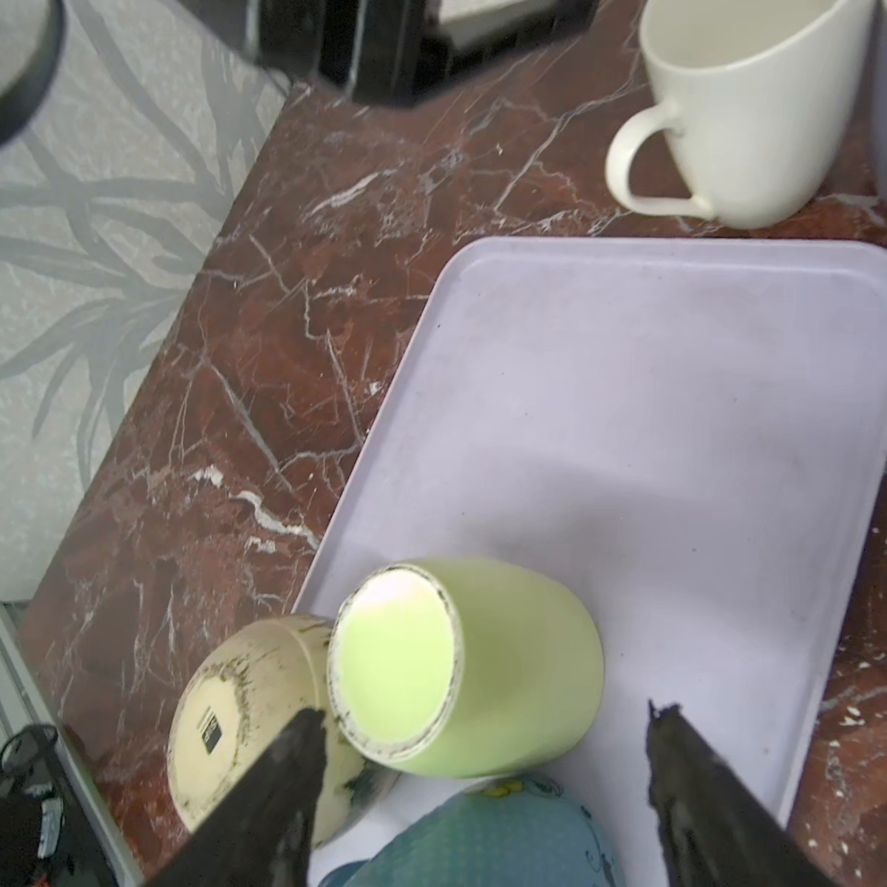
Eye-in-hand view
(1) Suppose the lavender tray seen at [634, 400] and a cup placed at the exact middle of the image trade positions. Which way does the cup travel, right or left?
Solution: Right.
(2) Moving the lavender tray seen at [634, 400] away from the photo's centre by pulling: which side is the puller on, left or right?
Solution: Right.
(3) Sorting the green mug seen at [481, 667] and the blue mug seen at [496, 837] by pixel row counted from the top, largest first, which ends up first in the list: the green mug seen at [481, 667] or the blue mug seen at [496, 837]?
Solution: The blue mug.
